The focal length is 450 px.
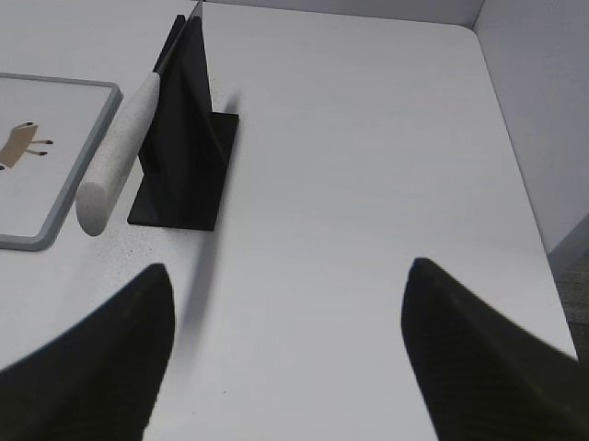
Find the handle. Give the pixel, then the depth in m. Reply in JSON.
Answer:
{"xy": [120, 152], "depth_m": 0.269}

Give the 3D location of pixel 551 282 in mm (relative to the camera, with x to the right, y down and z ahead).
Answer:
(225, 70, 402)

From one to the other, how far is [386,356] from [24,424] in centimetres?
32.6

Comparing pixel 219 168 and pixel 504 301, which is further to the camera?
pixel 219 168

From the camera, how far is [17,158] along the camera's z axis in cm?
44.5

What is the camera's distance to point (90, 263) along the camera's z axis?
1.270ft

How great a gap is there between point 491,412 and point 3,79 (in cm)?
59.5

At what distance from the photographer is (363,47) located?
60.0cm

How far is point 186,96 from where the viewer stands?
15.24 inches

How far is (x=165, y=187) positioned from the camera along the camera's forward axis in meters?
0.37

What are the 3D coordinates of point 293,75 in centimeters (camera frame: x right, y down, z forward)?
(-0.4, -15.7, 55.5)

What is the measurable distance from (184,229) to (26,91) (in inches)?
10.31

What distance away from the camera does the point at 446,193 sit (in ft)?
1.50

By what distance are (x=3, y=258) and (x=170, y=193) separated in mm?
154

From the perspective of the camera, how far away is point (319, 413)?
325mm

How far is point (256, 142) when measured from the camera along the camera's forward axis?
1.588 feet

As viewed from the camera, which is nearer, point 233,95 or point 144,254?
point 144,254

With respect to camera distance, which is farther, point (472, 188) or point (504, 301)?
point (472, 188)

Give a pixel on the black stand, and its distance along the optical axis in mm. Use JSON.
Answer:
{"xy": [188, 138], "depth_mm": 403}
